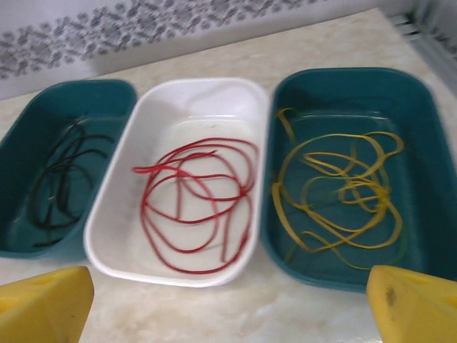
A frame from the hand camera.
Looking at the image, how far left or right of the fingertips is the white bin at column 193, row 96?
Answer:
4.6 cm left
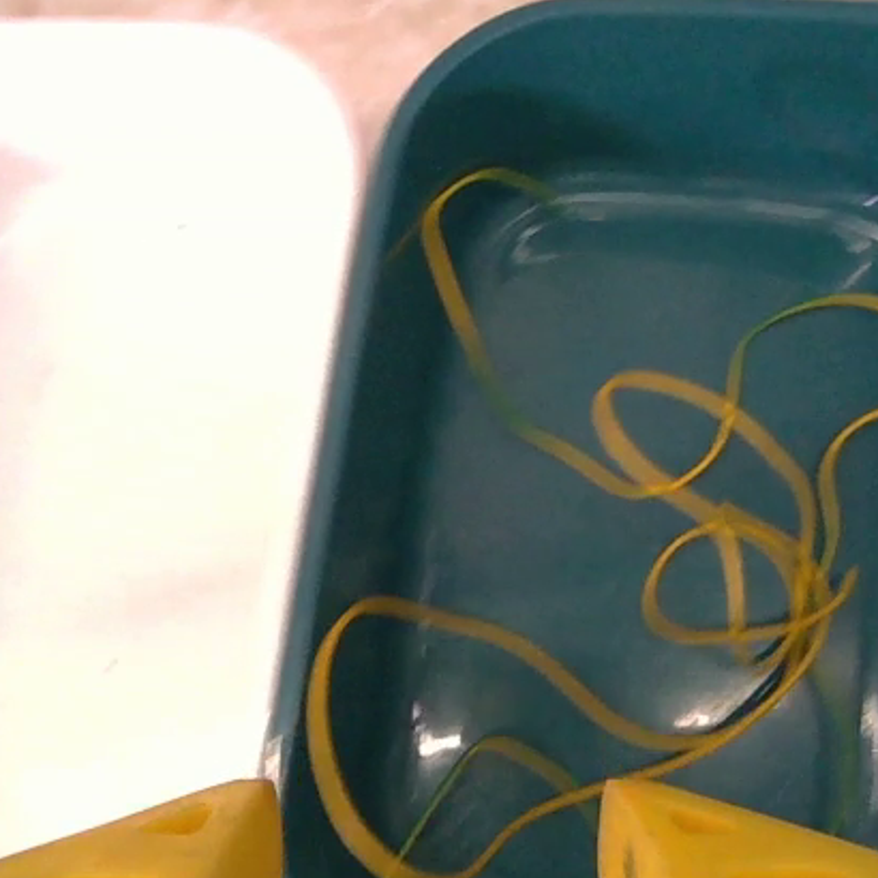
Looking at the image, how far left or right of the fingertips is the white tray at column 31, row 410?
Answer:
13.2 cm left
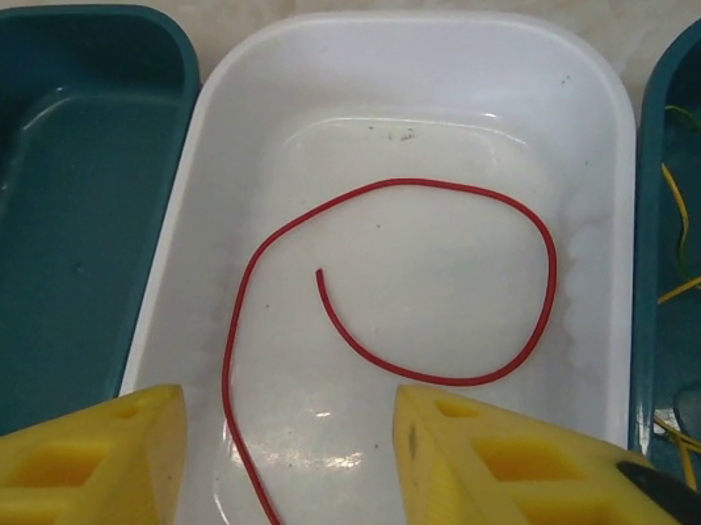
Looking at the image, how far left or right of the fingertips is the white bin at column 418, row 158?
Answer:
6.4 cm right
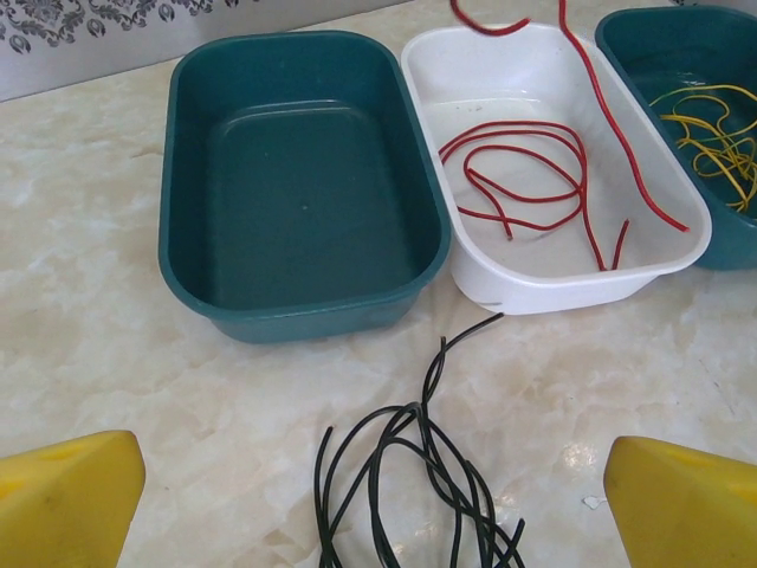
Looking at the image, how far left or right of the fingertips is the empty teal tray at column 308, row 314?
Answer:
3.4 cm left
